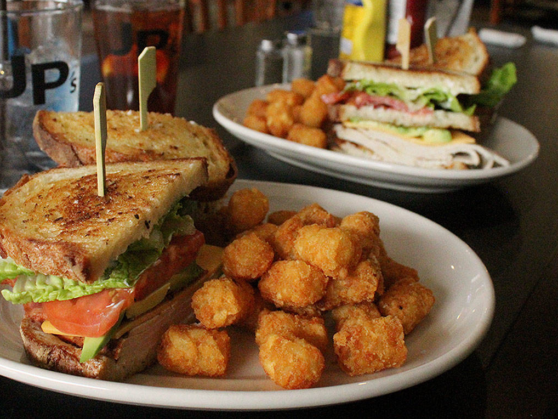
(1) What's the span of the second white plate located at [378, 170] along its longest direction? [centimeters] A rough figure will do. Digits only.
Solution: 25
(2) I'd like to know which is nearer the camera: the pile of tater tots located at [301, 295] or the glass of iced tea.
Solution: pile of tater tots
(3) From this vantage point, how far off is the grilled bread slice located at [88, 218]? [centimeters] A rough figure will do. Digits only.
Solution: 51
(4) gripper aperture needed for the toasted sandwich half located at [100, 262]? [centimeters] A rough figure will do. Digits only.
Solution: 11
